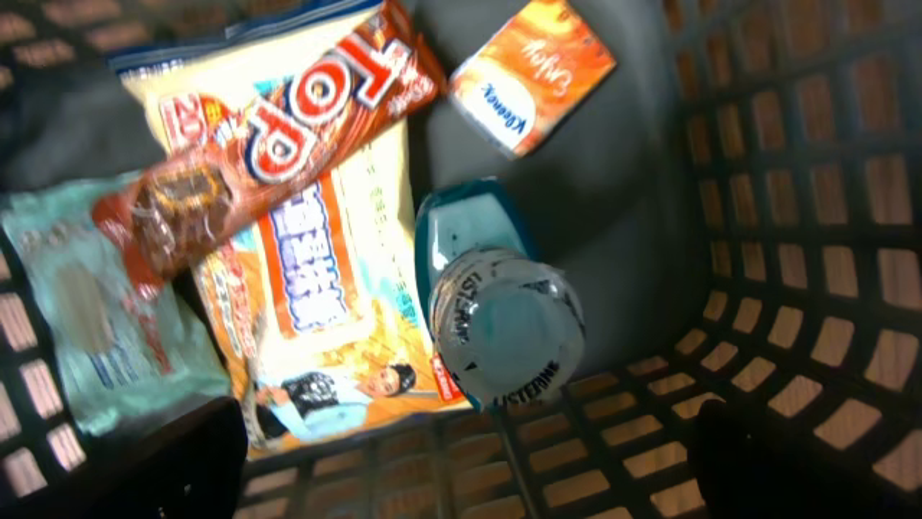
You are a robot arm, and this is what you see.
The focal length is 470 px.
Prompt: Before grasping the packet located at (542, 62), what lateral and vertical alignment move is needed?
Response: 3.9 cm right, then 5.8 cm up

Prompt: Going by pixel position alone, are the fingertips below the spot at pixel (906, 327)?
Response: yes

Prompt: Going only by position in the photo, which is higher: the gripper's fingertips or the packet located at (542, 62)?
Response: the packet located at (542, 62)

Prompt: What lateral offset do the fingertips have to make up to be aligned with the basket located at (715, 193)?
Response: 13.6 cm right

